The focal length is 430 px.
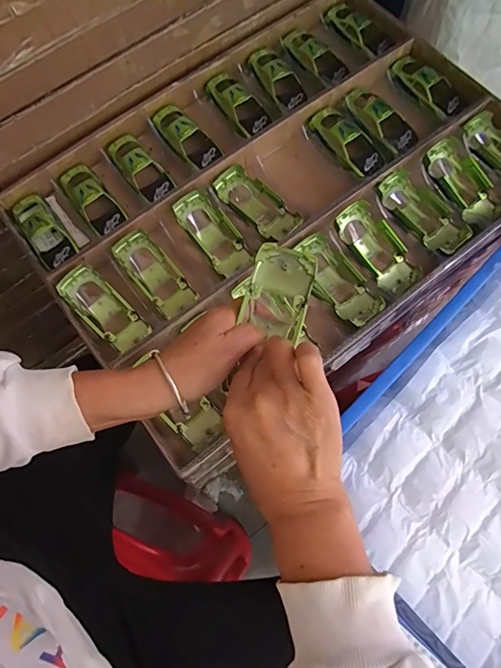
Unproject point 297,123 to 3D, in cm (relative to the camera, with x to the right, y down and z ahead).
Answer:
(6.9, -30.7, 62.9)

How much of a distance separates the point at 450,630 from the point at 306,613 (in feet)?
0.961

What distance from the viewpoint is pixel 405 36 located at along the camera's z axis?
0.676 m

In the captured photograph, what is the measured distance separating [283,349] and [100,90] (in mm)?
490

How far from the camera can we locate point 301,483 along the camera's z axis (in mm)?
284

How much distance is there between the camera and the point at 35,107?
0.541 meters

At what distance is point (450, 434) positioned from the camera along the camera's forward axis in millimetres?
504

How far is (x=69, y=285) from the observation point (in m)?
0.551

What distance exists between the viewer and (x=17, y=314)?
0.825 m

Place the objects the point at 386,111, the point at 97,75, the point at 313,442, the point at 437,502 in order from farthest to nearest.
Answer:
the point at 386,111 > the point at 97,75 > the point at 437,502 > the point at 313,442

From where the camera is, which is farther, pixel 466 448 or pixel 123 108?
pixel 123 108

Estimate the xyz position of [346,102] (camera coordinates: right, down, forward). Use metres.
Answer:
(0.139, -0.334, 0.624)

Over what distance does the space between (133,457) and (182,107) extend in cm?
72.3

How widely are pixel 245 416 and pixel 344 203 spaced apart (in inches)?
14.69

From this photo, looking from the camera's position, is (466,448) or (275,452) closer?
(275,452)

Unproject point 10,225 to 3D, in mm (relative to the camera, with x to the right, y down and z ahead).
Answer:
(-322, -146, 581)

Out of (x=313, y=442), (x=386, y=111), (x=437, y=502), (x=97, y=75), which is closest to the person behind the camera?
(x=313, y=442)

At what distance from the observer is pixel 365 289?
0.551m

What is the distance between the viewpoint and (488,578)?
0.455m

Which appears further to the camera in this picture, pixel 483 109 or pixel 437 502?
pixel 483 109

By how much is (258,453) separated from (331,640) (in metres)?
0.109

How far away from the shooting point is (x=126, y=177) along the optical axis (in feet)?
1.992

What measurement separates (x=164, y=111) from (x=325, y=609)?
65.2 cm
